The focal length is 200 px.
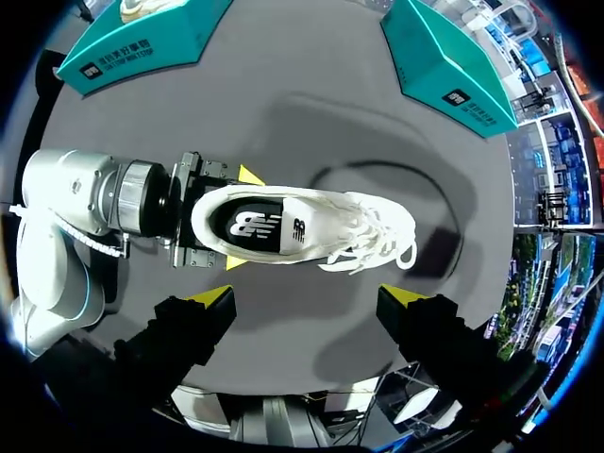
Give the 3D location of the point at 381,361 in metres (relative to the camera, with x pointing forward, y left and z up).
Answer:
(0.313, -0.156, -0.300)

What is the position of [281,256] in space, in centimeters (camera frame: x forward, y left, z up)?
(18.2, 2.3, -3.6)

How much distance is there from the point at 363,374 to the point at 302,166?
0.41m

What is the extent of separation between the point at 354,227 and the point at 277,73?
284 mm

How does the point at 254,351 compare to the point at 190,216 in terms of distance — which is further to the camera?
the point at 254,351

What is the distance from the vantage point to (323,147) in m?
0.29

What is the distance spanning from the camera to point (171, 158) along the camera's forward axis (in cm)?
24.1

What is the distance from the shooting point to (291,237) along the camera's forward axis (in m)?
0.18

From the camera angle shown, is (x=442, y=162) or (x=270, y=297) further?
(x=442, y=162)

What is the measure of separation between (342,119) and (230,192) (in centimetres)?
22.6

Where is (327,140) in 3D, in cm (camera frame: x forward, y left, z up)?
(29.0, -3.2, 11.9)

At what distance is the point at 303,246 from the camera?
0.19 m

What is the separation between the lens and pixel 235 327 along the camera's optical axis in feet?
0.85

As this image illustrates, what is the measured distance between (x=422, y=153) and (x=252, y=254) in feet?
1.16

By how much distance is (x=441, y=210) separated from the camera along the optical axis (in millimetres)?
339

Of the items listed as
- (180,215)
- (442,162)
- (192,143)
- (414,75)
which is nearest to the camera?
(180,215)

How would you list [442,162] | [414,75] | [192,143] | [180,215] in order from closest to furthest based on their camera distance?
[180,215] → [192,143] → [414,75] → [442,162]

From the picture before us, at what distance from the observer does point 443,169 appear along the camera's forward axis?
343 mm

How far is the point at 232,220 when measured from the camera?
0.22 meters

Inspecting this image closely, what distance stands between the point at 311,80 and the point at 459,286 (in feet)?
1.79

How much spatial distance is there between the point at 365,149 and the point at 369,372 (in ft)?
1.42

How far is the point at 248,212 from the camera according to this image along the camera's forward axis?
0.740 ft

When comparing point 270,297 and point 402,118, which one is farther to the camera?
point 402,118
